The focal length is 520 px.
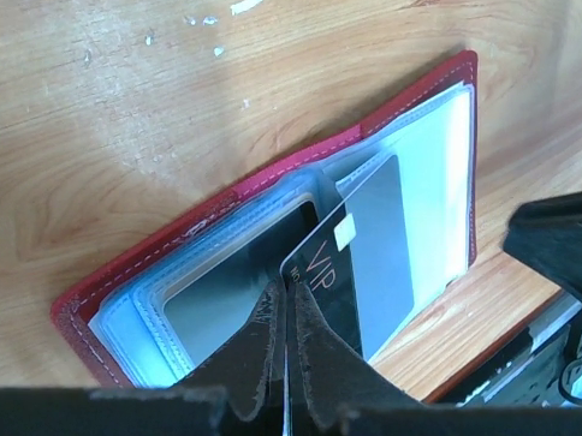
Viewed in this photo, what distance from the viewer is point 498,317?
0.292 meters

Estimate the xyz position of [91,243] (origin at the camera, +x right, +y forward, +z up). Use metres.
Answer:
(-0.049, 0.129, -0.006)

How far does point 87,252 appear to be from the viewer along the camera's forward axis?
129 millimetres

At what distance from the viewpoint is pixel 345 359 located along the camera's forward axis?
0.291 ft

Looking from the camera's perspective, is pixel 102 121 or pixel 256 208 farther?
pixel 256 208

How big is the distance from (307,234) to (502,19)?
0.115 meters

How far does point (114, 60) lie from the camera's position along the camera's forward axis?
0.381 feet

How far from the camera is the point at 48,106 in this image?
0.366 ft

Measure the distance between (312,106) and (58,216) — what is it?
0.076 metres

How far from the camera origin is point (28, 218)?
0.385ft

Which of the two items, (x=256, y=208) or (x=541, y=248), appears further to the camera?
(x=541, y=248)

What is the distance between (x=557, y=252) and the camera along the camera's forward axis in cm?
18.4

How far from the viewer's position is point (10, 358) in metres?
0.127

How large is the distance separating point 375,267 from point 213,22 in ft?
0.323

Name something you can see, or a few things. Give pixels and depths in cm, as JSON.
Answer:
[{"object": "grey card", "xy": [380, 240], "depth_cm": 18.0}]

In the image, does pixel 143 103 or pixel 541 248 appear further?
pixel 541 248

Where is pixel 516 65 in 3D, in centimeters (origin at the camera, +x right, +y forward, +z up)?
(9.1, 20.9, 6.1)
